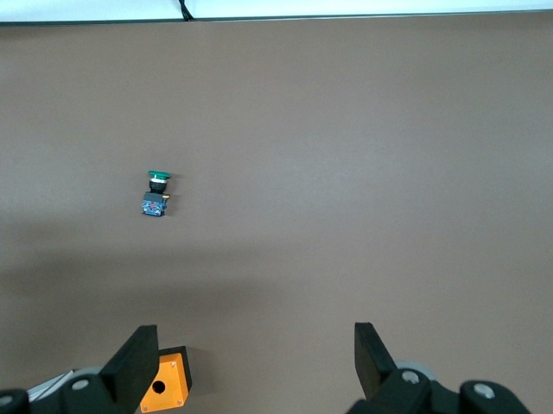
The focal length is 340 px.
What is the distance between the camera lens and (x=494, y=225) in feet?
2.04

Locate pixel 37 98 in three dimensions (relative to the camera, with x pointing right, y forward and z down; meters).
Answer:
(-0.442, 0.607, -0.201)

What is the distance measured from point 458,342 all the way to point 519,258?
0.648 ft

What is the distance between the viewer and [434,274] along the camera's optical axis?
0.62 metres

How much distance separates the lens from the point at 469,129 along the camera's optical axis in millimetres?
619

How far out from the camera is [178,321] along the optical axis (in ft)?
2.03

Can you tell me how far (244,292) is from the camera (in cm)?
61.9

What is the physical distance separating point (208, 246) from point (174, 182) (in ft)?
0.44

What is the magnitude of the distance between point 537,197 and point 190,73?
686mm

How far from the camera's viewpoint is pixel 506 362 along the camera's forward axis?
2.062ft

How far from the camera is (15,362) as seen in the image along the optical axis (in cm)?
61.3

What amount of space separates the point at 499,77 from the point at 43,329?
97.0 cm

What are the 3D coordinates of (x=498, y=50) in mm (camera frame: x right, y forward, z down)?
(408, 616, -294)

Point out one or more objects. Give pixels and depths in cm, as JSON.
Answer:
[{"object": "orange box", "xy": [165, 389], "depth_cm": 55.6}]

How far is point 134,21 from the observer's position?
60.7 centimetres
